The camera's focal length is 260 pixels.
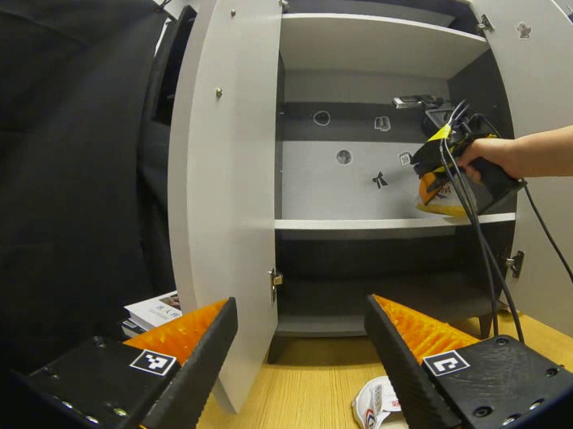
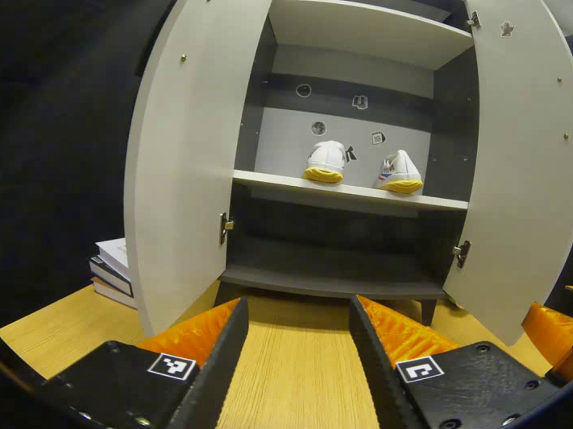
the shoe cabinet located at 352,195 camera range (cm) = 44.2
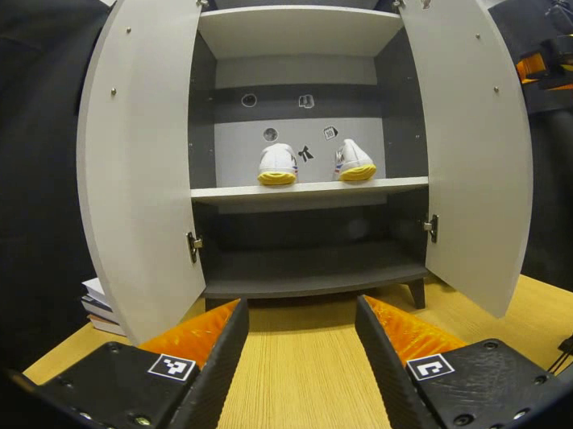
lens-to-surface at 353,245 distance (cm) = 64.4
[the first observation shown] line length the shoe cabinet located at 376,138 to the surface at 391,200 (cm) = 18.6
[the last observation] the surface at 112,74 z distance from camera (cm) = 17.8
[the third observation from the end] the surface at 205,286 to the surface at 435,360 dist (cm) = 13.2
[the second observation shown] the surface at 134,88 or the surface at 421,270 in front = surface at 421,270
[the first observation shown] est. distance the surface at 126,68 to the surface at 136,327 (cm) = 89.1
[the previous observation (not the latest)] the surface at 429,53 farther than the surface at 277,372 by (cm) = 11.0
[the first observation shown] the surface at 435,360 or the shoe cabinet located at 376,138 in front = surface at 435,360
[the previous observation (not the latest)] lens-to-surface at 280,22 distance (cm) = 44.8
